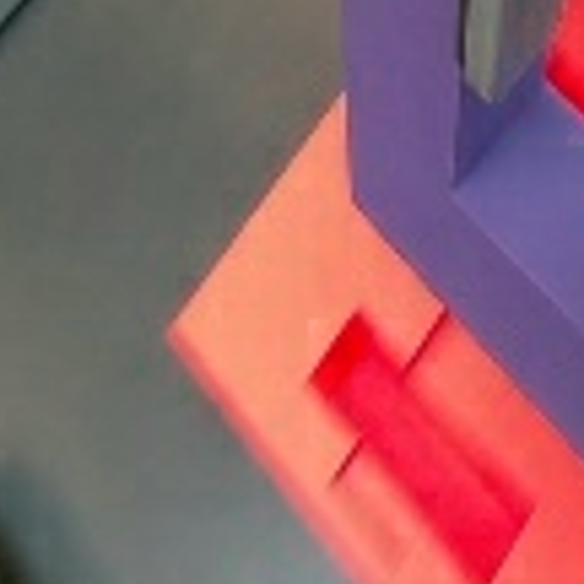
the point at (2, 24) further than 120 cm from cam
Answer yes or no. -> No.
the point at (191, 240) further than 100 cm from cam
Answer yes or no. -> No.
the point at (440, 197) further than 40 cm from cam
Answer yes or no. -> No.
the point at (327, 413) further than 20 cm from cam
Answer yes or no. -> Yes.
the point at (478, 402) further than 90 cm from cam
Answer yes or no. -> No.
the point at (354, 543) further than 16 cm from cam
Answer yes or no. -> Yes.
